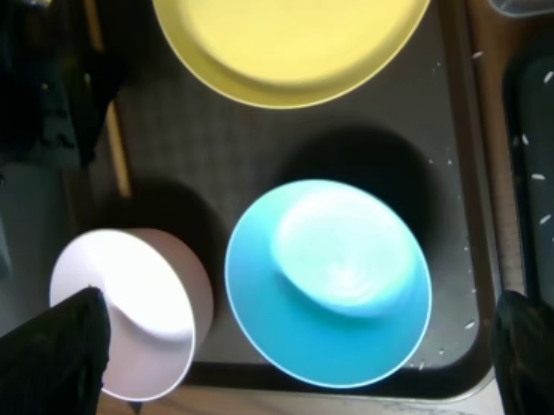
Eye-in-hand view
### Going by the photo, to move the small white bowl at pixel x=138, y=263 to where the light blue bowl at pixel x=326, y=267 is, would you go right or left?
right

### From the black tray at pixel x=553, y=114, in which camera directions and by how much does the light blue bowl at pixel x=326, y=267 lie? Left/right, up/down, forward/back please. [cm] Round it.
left: 12, down: 10 and forward: 5

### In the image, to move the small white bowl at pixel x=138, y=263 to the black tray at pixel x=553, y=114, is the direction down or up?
up

